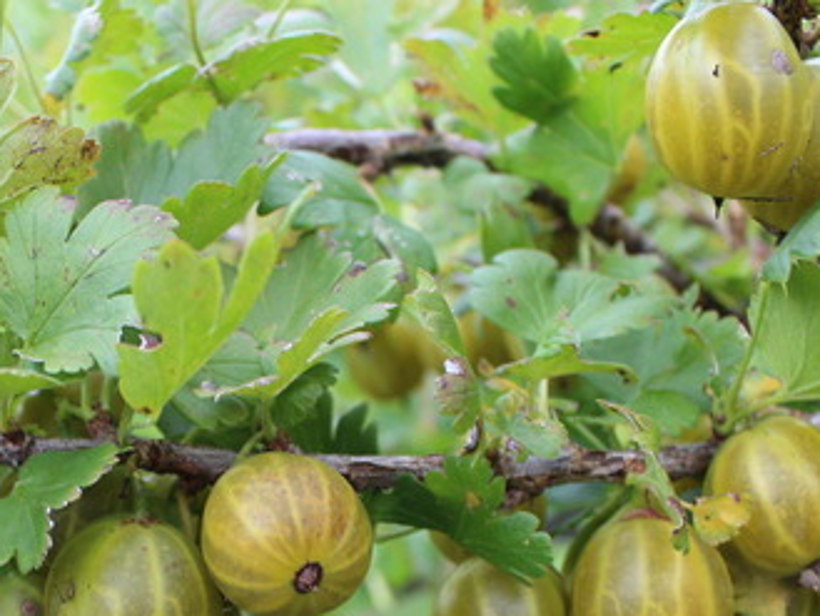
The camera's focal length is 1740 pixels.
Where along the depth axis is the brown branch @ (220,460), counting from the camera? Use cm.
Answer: ~21 centimetres
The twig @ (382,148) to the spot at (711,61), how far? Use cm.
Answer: ~8 centimetres
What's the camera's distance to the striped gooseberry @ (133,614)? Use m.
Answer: ~0.19 metres
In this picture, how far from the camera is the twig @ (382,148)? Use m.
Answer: ~0.27 metres
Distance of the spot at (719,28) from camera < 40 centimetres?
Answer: Yep
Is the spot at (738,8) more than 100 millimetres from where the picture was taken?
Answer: Yep
